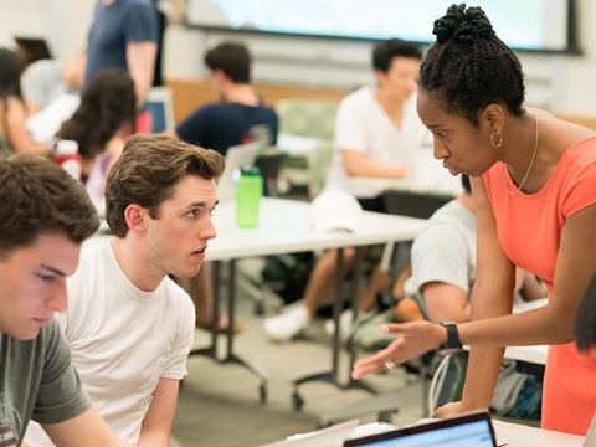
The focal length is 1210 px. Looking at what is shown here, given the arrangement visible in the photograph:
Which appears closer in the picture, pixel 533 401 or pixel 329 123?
pixel 533 401

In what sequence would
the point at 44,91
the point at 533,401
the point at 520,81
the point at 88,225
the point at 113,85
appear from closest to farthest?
the point at 88,225, the point at 520,81, the point at 533,401, the point at 113,85, the point at 44,91

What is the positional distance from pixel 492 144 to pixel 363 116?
4.01m

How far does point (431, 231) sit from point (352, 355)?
5.95 feet

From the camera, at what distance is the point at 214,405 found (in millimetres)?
5158

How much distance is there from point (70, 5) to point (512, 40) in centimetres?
432

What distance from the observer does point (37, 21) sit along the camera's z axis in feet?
36.5

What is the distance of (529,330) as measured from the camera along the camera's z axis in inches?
91.8

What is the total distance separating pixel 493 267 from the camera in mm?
2577

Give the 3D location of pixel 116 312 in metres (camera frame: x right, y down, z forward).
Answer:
(-0.40, 0.20, 2.68)

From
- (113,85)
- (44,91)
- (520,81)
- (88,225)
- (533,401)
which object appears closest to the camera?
(88,225)

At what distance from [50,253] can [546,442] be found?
1.07m

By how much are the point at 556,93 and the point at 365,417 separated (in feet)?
14.3

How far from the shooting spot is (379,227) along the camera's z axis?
5.03 meters

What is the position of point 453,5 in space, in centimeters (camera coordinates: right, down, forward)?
(30, -42, 233)

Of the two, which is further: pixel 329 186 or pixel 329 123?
pixel 329 123

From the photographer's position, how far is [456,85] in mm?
2235

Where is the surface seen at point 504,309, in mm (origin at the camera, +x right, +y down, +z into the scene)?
(439, 183, 2575)

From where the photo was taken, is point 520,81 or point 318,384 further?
point 318,384

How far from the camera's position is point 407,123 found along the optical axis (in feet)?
20.8

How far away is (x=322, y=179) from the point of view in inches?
289

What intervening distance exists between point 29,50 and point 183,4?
4.67ft

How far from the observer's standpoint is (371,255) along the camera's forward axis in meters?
6.14
